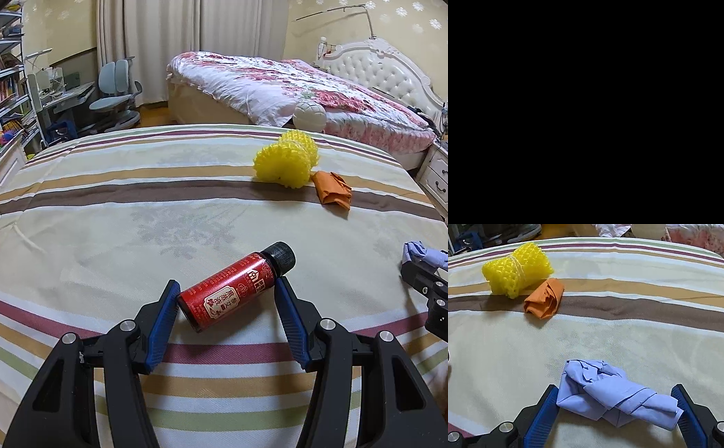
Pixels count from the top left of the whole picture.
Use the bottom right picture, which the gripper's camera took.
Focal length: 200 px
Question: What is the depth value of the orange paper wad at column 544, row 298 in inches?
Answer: 6.7 inches.

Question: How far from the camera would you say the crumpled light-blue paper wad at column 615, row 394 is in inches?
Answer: 3.8 inches.

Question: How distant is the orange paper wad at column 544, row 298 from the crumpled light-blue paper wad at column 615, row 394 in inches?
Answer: 4.3 inches.

